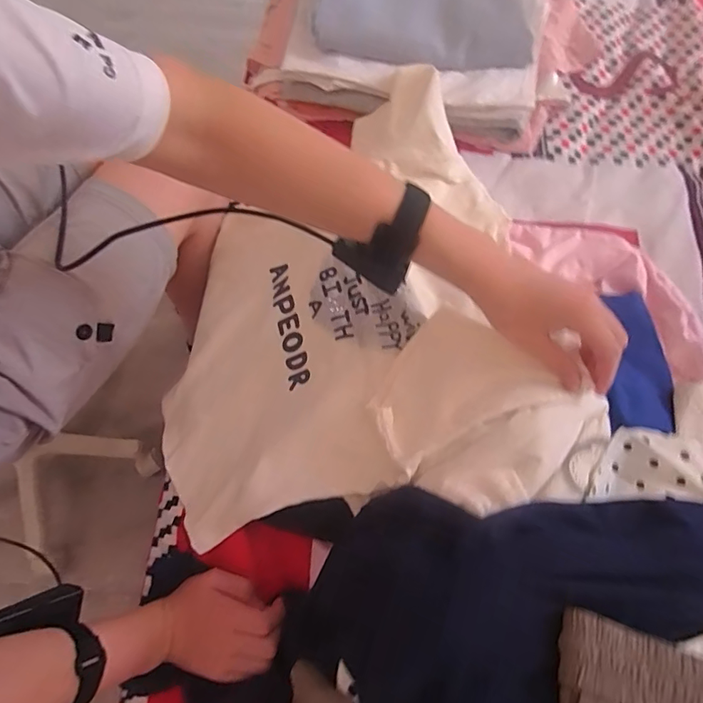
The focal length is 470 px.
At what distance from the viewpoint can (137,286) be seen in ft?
1.789

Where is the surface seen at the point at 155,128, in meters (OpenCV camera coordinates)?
(-0.122, -0.138, 0.293)

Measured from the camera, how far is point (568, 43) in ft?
2.269

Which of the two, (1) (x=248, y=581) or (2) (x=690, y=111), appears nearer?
(1) (x=248, y=581)

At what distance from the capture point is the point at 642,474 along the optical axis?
17.46 inches

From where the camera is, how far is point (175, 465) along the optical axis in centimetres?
55.0

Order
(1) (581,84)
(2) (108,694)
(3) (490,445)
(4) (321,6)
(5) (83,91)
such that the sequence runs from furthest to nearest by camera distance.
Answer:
(2) (108,694), (1) (581,84), (4) (321,6), (3) (490,445), (5) (83,91)

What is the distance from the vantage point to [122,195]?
1.681 feet

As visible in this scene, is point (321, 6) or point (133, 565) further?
point (133, 565)

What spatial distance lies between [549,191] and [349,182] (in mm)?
399

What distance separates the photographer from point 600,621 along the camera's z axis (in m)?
0.323

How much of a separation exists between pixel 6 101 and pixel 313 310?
33.7 cm

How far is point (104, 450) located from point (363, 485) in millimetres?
671

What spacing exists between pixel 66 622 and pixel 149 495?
22.75 inches

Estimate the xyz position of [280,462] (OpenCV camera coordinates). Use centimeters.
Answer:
(-7.3, 11.5, 48.9)

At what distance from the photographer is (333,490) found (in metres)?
0.456

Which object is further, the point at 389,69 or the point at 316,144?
the point at 389,69

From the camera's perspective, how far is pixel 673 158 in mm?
638

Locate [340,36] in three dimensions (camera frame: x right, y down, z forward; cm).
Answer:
(-1.4, -40.5, 60.7)

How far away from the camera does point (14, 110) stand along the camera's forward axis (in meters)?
0.241

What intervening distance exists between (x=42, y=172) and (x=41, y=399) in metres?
0.248

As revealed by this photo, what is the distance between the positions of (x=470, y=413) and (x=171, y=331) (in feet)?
2.794

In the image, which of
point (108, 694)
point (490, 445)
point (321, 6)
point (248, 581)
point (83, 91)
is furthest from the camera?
point (108, 694)
